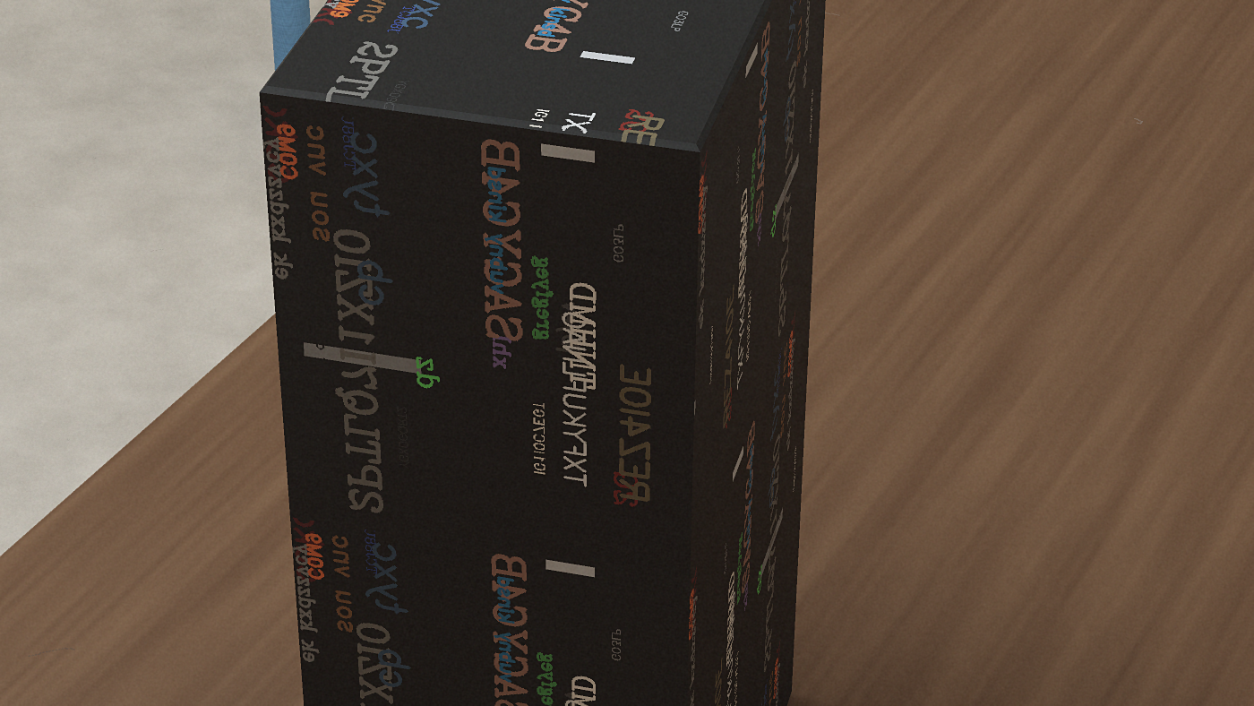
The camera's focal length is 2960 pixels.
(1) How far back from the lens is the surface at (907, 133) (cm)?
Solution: Approximately 77.3 cm.
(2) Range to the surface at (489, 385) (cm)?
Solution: Approximately 44.5 cm.
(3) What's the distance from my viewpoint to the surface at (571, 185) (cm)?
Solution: Approximately 42.2 cm.
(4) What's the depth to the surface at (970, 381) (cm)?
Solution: Approximately 68.0 cm.
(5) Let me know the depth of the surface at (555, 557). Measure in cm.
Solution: Approximately 46.1 cm.
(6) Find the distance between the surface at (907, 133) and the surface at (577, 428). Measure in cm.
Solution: Approximately 34.4 cm.
